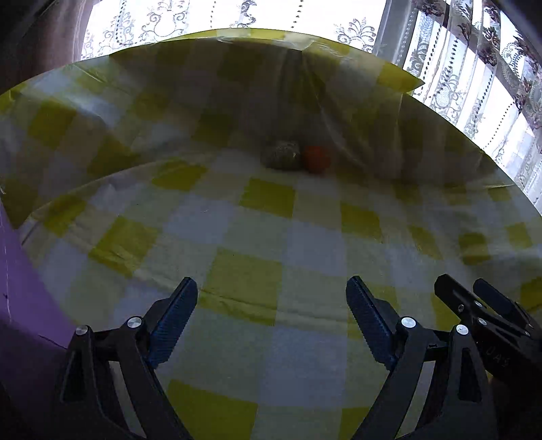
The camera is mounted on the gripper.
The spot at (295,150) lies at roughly 27.2 centimeters from the camera.
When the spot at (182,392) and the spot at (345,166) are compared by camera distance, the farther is the spot at (345,166).
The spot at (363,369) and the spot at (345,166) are 29.7 centimeters apart.
